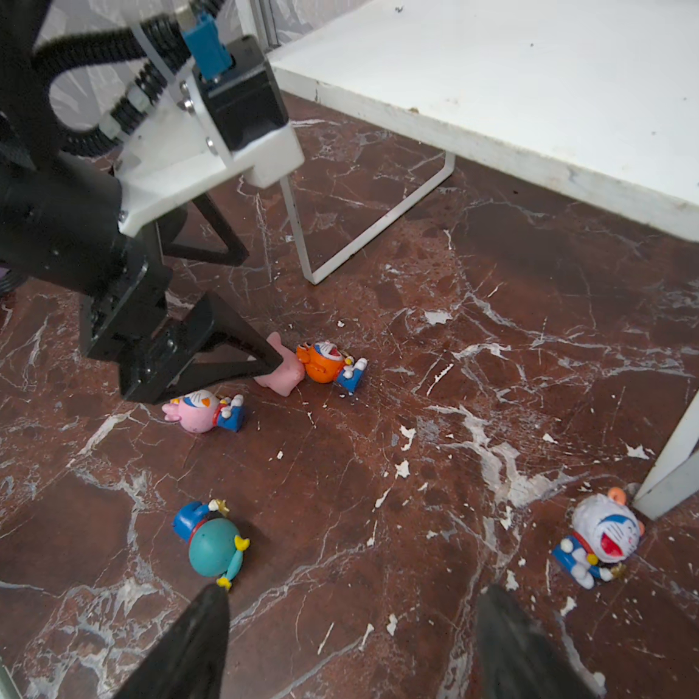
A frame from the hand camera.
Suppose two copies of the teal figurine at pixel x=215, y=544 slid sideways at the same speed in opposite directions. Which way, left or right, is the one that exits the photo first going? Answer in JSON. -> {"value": "left"}
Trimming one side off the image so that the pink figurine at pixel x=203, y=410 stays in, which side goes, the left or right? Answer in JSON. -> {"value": "right"}
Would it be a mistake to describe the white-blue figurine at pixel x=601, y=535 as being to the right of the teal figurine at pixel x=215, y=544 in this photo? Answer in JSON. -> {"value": "no"}
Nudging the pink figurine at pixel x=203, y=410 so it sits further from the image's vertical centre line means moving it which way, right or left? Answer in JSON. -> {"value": "left"}
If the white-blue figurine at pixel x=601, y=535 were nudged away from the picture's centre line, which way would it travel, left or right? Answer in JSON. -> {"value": "right"}
